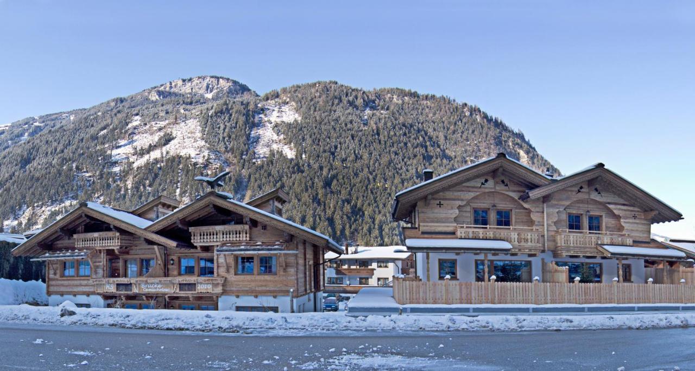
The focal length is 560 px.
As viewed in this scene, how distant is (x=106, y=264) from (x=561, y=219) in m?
25.0

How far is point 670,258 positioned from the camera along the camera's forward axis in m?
31.4

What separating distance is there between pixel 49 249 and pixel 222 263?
10.9 m

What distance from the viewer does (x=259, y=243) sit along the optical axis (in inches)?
1072

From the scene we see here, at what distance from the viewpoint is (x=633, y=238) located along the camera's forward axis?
106 ft

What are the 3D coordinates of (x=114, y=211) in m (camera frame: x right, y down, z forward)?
(-12.88, 1.41, 30.70)

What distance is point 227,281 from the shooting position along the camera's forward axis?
27500 millimetres

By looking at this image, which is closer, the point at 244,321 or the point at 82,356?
the point at 82,356

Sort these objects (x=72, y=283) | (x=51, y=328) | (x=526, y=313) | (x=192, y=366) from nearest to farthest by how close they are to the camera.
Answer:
(x=192, y=366) → (x=51, y=328) → (x=526, y=313) → (x=72, y=283)

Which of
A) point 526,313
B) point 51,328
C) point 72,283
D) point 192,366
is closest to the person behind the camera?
point 192,366

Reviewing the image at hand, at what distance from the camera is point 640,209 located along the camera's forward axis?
32.7 m

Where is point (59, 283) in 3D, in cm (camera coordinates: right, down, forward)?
(-1582, 541, 3059)

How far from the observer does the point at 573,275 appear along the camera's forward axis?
31.8m

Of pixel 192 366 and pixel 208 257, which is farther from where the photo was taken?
pixel 208 257

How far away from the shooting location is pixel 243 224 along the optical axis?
27625 mm

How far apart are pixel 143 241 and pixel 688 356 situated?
25058 millimetres

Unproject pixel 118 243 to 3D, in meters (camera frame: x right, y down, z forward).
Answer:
(-11.89, 3.01, 28.81)

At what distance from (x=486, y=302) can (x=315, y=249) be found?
37.8ft

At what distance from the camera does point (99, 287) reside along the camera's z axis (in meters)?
28.8

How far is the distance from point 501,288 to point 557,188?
759cm

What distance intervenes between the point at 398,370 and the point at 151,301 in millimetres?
19663

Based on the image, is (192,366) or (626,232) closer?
(192,366)

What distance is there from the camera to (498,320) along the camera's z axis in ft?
69.7
